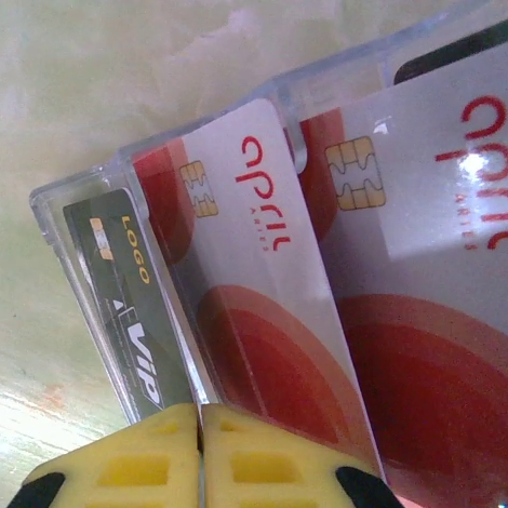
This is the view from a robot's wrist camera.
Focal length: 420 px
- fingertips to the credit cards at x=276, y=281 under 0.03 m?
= no
